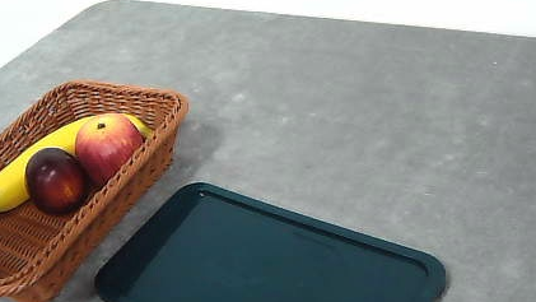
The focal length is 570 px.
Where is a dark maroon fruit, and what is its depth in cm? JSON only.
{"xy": [56, 180], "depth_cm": 57.0}
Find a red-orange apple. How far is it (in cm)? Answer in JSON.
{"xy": [102, 144], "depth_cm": 57.9}
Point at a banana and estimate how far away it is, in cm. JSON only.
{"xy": [8, 187], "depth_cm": 60.0}
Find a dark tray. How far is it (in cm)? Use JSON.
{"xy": [276, 300], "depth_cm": 47.3}
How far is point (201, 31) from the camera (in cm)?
86.4
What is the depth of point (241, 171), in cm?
60.8
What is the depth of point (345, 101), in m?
0.657
